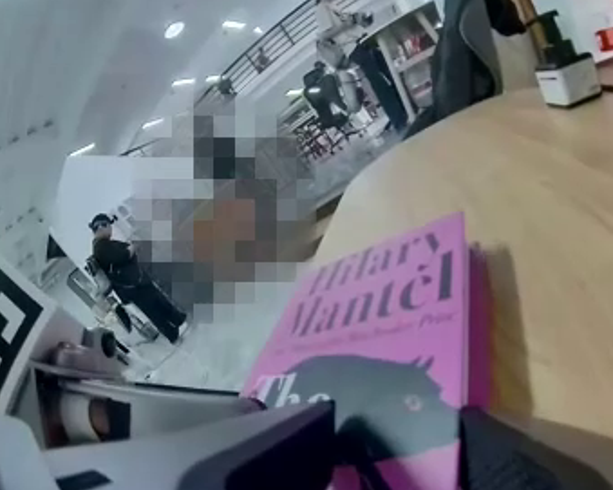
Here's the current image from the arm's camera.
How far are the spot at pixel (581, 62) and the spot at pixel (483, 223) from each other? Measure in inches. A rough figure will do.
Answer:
12 inches.
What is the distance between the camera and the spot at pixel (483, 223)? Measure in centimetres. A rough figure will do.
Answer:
19 centimetres.
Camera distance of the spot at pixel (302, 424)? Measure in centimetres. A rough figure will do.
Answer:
7 centimetres.
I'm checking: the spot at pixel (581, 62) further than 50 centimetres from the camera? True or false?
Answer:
False.
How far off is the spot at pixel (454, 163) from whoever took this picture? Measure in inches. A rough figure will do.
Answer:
13 inches.
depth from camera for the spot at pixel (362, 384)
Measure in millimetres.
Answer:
104 millimetres.
